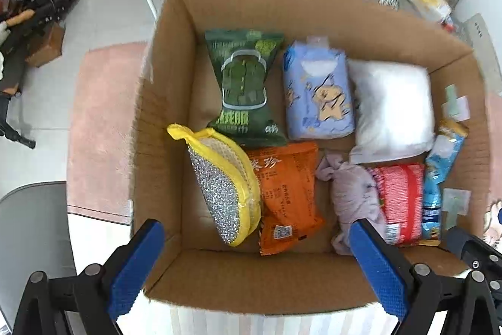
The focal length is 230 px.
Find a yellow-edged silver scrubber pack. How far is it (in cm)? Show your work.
Position in the image: (222, 187)
Endpoints: (199, 187), (250, 161)
Size in the image = sqrt((250 - 199)**2 + (187 - 161)**2) = 57 px
Actual size ~ 5.0 cm
Distance = focal length * actual size / size in the image = 230 * 5.0 / 57 = 20.2 cm
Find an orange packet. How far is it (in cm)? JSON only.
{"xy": [286, 194], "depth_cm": 21.4}
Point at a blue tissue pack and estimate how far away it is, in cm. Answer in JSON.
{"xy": [316, 93], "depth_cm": 23.2}
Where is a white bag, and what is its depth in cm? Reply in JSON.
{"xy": [391, 107], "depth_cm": 20.1}
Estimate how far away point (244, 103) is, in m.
0.203
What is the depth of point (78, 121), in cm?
25.1
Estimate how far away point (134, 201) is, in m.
0.139
